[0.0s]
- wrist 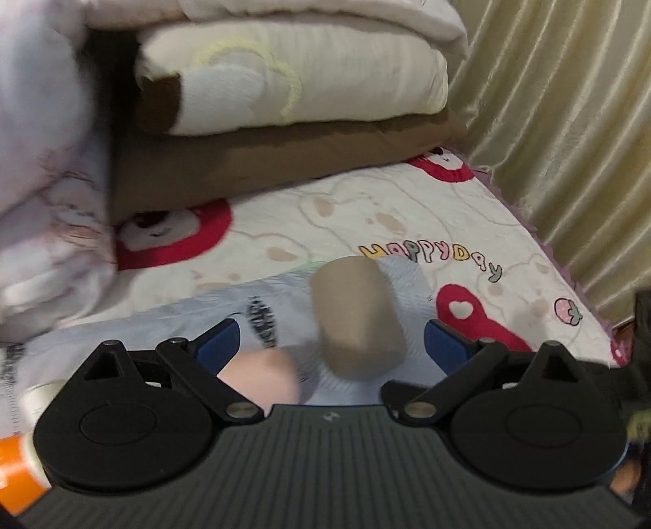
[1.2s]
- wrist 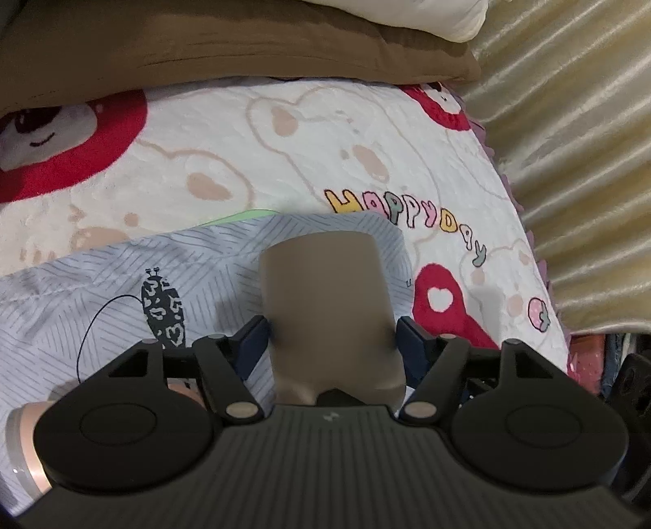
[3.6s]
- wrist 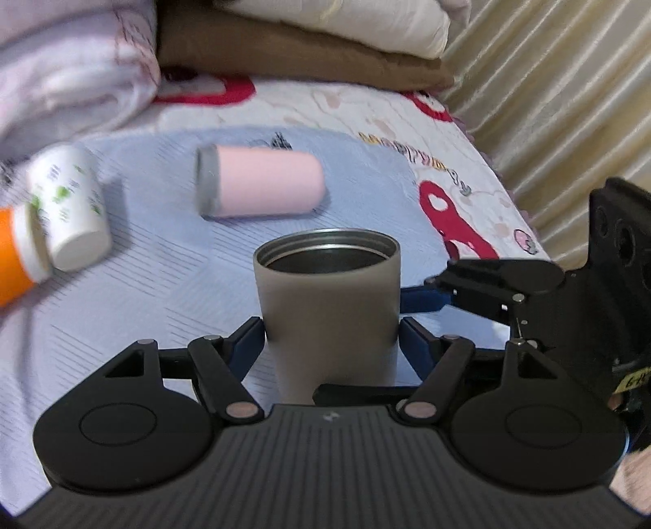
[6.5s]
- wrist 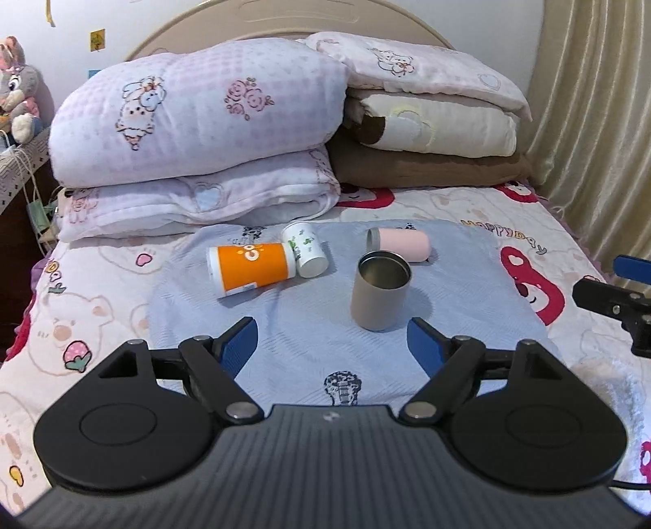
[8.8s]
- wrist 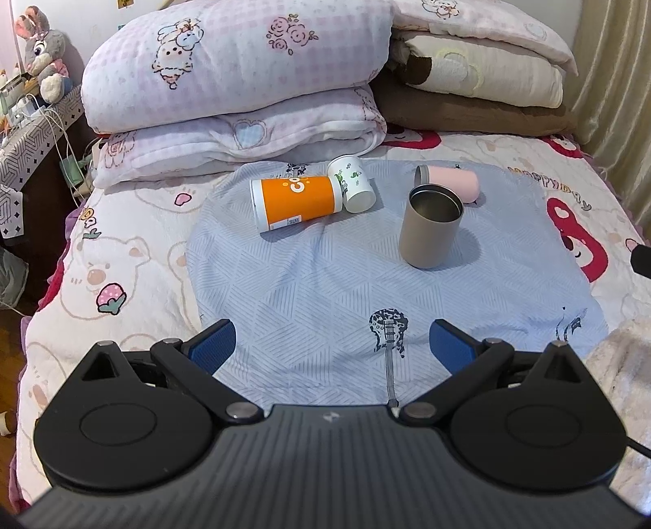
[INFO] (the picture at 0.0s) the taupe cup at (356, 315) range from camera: 257 mm
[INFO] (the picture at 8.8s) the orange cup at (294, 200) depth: 439 mm
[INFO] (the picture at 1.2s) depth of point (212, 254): 189 mm
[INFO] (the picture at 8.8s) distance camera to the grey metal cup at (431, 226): 354 mm
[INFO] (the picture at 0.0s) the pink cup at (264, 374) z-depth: 216 mm
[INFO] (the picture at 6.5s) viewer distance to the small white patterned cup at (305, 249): 496 mm
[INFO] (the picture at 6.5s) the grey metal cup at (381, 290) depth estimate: 377 mm
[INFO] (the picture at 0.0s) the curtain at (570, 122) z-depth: 570 mm
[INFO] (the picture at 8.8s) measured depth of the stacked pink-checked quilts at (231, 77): 443 mm
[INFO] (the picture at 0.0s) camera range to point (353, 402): 269 mm
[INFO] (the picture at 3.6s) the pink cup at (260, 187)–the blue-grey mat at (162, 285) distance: 110 mm
